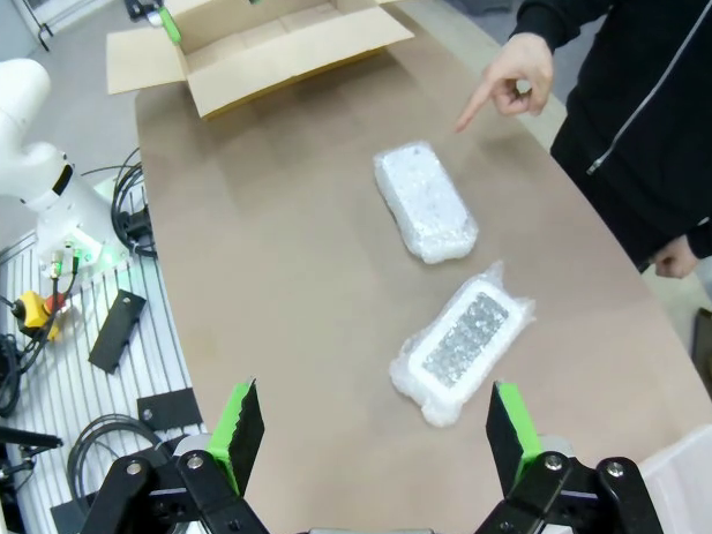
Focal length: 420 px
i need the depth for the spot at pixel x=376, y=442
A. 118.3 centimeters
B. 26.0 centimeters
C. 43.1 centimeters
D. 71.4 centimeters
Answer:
C
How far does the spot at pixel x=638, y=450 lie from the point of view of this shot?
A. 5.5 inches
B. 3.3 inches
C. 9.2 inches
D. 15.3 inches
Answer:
D
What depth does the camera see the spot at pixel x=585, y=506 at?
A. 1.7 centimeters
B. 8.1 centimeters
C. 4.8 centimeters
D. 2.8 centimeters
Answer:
B
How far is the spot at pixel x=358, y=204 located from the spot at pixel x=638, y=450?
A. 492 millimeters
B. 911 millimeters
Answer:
A
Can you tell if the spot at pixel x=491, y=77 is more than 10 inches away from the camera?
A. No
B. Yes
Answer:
B
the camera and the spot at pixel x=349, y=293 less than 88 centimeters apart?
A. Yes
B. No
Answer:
A
